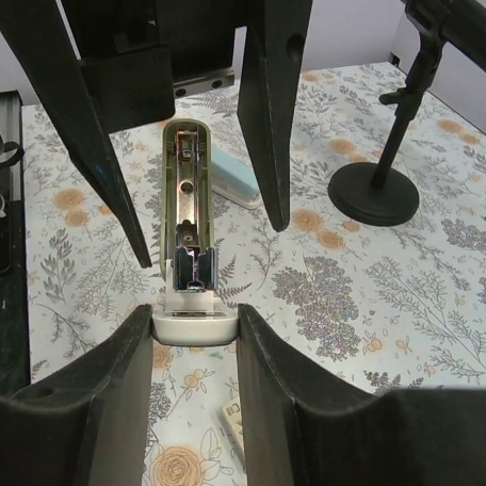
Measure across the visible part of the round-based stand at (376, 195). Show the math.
Physical span ≈ 11.0 cm
Opposite edges: (331, 181), (417, 208)
Span in pixels = √((417 - 331)² + (208 - 181)²) = 90 px
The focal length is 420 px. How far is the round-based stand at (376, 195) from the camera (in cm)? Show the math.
Distance = focal length · physical span / span in pixels = 420 · 11.0 / 90 = 51.3 cm
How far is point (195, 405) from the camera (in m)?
0.360
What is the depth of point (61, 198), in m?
0.538
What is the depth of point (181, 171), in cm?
14.7
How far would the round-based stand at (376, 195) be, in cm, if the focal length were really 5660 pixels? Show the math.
Distance = focal length · physical span / span in pixels = 5660 · 11.0 / 90 = 691.8 cm
